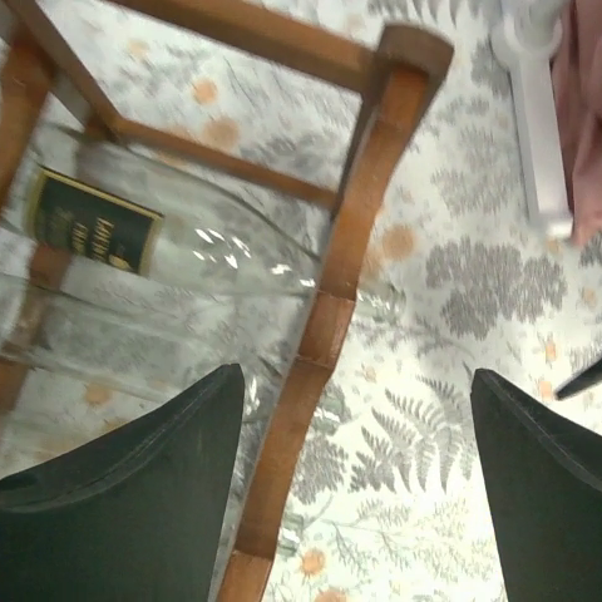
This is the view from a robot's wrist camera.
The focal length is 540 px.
Moving the wine bottle over to the wine rack seen at [393, 72] requires a horizontal shift in the frame to the right.
the depth move for the wine rack seen at [393, 72] to reach the wine bottle, relative to the camera, is farther
For the wine bottle versus the wine rack seen at [393, 72] in the camera frame, the vertical direction is down.
